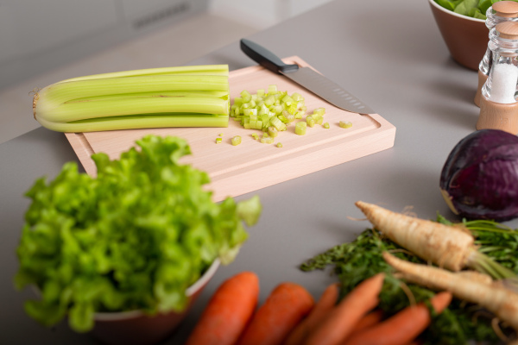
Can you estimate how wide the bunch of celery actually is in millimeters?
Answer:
70
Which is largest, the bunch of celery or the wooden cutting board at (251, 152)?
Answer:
wooden cutting board
